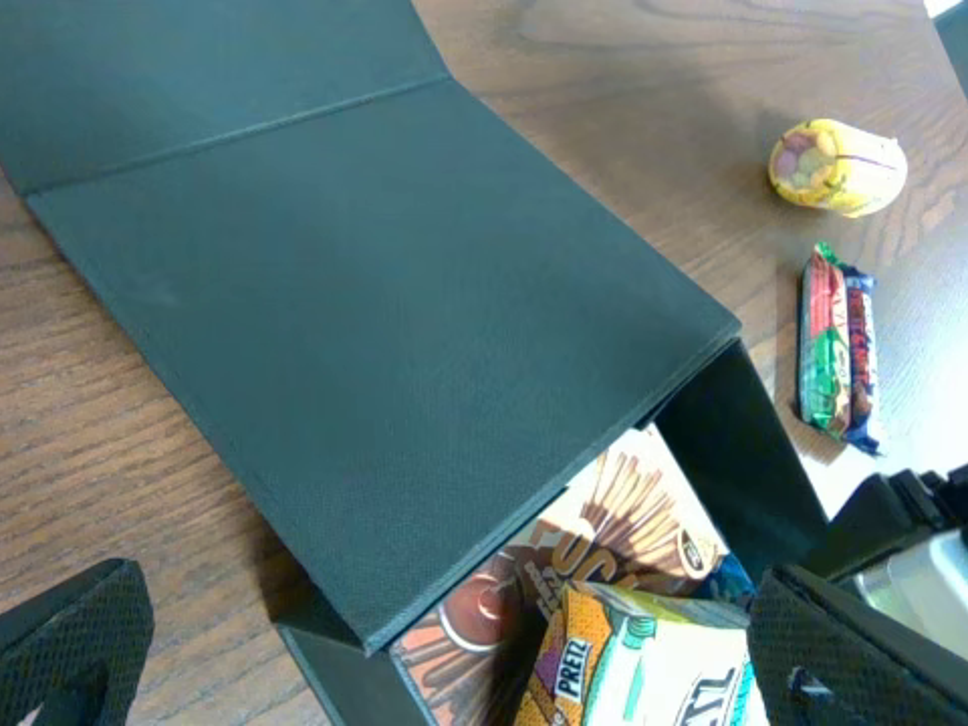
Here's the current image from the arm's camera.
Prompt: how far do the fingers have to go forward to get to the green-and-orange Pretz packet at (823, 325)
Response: 332 mm

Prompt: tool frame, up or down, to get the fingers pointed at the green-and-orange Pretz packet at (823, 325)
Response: Down

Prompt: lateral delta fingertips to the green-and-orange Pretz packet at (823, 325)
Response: Right by 252 mm

